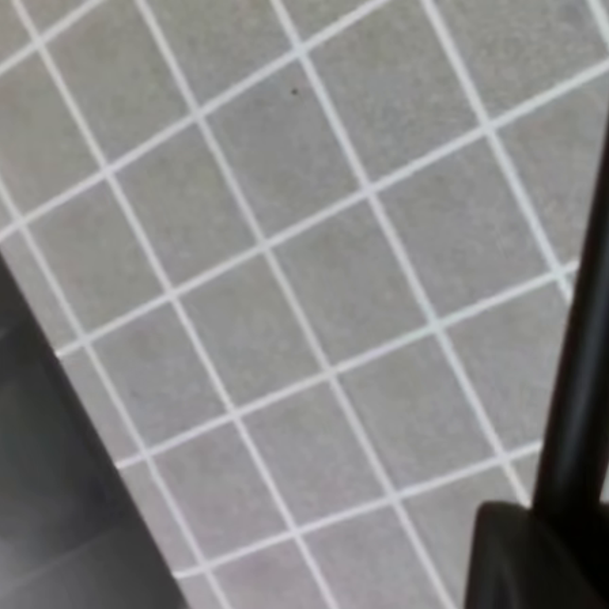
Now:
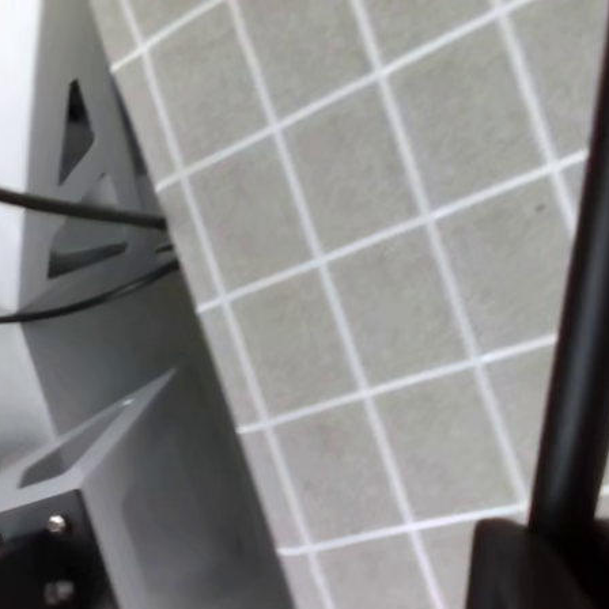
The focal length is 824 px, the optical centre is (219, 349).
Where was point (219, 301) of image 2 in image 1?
[16, 226]
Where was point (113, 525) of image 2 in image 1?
out of view
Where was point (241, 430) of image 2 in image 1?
[61, 352]
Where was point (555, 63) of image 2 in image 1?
out of view
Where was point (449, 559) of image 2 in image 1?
[268, 435]
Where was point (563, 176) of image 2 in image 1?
[310, 58]
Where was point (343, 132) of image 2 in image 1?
[105, 39]
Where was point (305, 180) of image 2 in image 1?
[77, 92]
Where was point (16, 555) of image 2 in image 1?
out of view
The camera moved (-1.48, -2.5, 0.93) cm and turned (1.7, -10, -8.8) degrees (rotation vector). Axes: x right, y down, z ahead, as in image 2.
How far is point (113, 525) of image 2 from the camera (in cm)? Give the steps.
Same point in image 1: out of view, so can't triangulate
Estimated depth ≈ 36.6 cm
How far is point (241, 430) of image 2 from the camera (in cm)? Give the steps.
Same point in image 1: (61, 352)
Lens distortion: small
With the camera's turn undone = (61, 352) rotated by (-1.7, 10, 8.8) degrees = (206, 363)
Parallax in y = 363 - 430 = -67 px
Pixels from centre = 363 - 349 = 14 px
Depth = (focal length · move down - pixels from centre · move ahead) / parallax = (824 · (-2.5) - 14 · 0.93) / (-67) = (-2060 - 13.02) / (-67) = -2073.02 / (-67) = 30.9 cm
